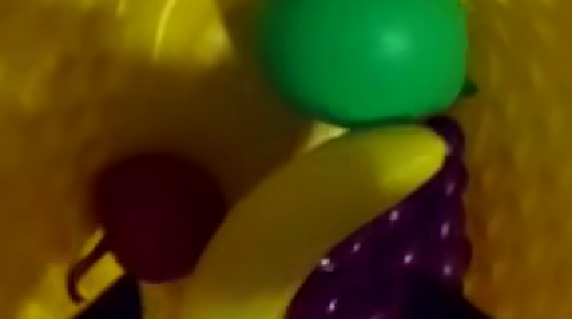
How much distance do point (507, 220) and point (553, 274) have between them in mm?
28

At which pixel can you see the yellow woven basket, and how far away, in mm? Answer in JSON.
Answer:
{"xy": [16, 79], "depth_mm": 138}

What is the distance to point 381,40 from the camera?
14.1cm

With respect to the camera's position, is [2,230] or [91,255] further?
[91,255]

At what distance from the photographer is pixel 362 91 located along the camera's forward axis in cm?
14.8

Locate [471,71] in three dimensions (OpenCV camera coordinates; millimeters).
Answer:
(68, -32, 179)

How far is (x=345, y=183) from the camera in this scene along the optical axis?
143mm

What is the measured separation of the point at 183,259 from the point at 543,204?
0.423 feet

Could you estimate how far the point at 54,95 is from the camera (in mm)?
156

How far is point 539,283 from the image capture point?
16.3 cm

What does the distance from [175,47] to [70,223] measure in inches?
3.00

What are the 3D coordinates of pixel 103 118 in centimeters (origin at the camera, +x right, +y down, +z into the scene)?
(-6.5, -1.5, 17.7)

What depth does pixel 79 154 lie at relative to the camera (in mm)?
175

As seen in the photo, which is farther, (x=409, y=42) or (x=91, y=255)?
(x=91, y=255)

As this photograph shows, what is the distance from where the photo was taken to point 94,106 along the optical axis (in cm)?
17.2

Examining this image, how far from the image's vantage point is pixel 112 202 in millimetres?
179

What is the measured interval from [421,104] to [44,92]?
0.388 feet
